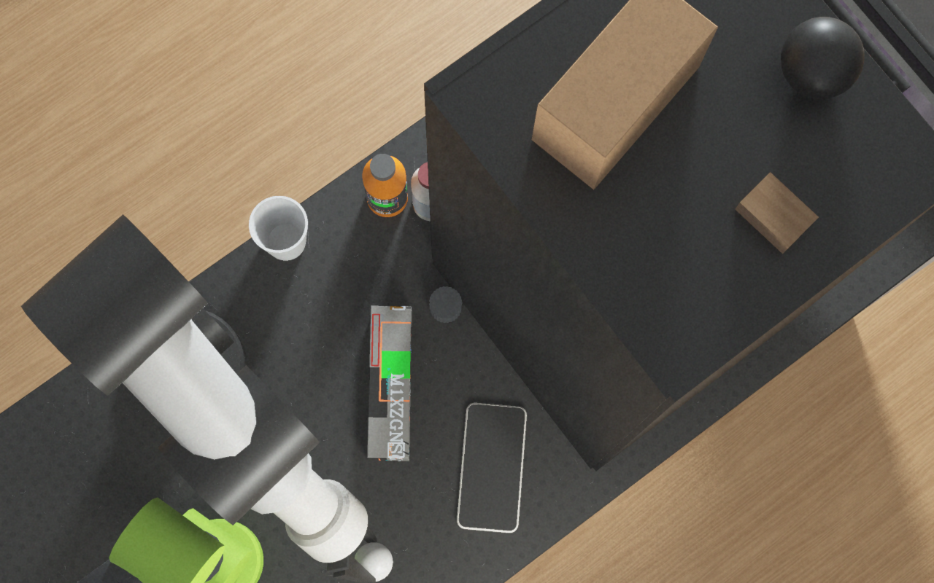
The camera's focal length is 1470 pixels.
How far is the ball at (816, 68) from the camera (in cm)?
113.8
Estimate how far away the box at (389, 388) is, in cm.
180.6
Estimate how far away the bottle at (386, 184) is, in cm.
179.3
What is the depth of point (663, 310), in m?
1.189
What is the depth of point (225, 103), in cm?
278.9
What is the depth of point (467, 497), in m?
1.782
